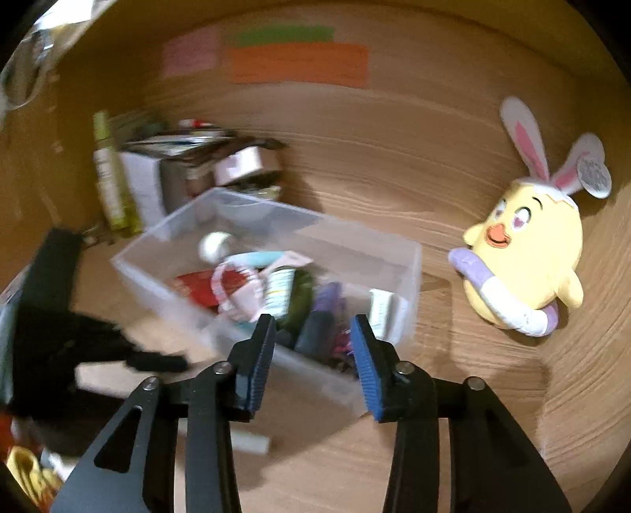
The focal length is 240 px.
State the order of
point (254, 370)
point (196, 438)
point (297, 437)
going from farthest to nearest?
point (297, 437)
point (254, 370)
point (196, 438)

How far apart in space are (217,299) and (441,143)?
1.062 ft

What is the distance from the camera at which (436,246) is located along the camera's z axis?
0.346 meters

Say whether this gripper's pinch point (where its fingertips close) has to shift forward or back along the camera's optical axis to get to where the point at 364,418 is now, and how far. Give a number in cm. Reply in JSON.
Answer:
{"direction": "forward", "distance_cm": 3.7}

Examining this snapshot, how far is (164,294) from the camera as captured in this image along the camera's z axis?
15.8 centimetres

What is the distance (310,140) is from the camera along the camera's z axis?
0.322 meters

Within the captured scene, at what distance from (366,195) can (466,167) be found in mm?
153

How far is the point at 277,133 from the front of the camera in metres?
0.330

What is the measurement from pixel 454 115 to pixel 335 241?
22.7 cm

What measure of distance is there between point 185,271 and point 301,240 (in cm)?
14.8

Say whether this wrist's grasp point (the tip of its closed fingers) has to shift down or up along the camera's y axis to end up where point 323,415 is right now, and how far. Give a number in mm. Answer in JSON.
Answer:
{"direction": "down", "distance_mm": 86}

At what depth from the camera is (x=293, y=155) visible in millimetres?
345

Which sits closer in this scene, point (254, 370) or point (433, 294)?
point (254, 370)

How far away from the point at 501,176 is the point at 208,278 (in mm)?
392

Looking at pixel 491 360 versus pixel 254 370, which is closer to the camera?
pixel 254 370

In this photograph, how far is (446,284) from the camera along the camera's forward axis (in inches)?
11.46

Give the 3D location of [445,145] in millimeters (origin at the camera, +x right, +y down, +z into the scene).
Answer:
(175, -153, 257)

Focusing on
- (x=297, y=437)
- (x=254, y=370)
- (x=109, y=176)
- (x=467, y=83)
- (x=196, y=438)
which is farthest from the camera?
(x=109, y=176)

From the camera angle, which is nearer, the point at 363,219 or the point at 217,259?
the point at 217,259

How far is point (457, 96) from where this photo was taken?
210mm

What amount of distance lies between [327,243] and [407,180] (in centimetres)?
15.4

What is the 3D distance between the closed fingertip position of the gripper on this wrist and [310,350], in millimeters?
44

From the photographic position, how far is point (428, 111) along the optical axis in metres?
0.239

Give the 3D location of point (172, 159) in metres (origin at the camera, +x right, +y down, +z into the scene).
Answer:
(-0.185, -0.138, 0.267)

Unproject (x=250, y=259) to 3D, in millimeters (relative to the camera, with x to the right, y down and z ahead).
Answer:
(-70, -4, 275)

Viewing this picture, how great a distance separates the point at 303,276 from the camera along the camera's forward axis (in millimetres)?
213

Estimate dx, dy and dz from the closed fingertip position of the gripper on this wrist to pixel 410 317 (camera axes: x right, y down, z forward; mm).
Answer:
(68, 2, 29)
